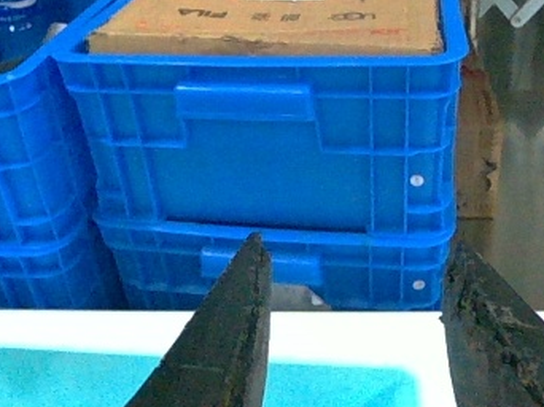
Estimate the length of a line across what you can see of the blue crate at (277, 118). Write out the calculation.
Real span ≈ 30.4 cm
Opposite edges: (94, 160), (458, 77)
Span in pixels = √((458 − 94)² + (160 − 77)²) = 373 px
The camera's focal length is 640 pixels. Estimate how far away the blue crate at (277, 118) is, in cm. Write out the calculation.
Depth = focal length × real span ÷ span in pixels = 640 × 30.4 ÷ 373 = 52.2 cm
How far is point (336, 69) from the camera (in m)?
0.464
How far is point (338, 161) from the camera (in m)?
0.506
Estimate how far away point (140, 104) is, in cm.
50.3
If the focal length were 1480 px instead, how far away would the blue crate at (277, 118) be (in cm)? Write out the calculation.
Depth = focal length × real span ÷ span in pixels = 1480 × 30.4 ÷ 373 = 120.6 cm
